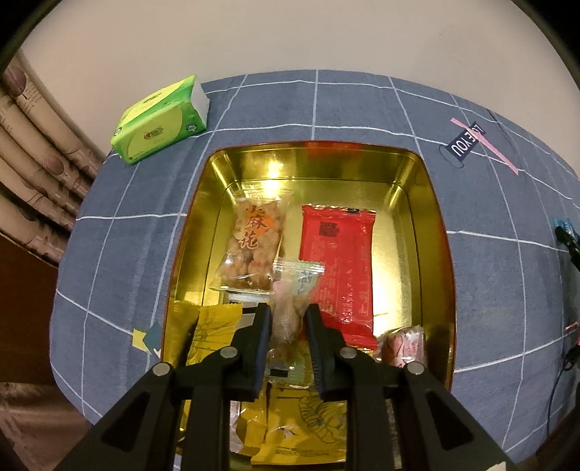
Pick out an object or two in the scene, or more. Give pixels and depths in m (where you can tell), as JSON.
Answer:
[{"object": "gold tin", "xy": [435, 225], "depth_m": 0.128}, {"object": "curtain", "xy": [33, 174]}, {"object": "green tissue pack", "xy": [160, 120], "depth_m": 0.212}, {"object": "red packet", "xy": [337, 261], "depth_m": 0.147}, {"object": "pink wrapped sweet", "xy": [401, 344], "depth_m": 0.114}]

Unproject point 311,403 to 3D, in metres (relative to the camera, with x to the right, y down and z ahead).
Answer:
(0.014, 0.085, 0.102)

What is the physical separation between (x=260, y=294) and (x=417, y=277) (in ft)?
0.405

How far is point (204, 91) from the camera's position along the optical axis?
12.10 inches

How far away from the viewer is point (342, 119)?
230mm

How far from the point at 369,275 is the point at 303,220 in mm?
66

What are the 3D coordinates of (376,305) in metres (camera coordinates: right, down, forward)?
(0.067, 0.042, 0.154)

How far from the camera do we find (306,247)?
0.511ft

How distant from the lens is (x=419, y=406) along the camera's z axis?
0.045 metres

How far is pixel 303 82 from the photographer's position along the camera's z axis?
0.898 ft

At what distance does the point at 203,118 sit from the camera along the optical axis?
0.244 meters

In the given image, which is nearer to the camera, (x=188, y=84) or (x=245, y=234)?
(x=245, y=234)

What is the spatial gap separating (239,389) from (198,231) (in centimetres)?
12.3

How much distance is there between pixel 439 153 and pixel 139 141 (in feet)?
1.254

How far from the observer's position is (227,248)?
157mm

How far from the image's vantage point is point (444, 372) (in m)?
0.094

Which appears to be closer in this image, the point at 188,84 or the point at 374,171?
the point at 374,171

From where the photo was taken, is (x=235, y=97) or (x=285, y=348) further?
(x=235, y=97)
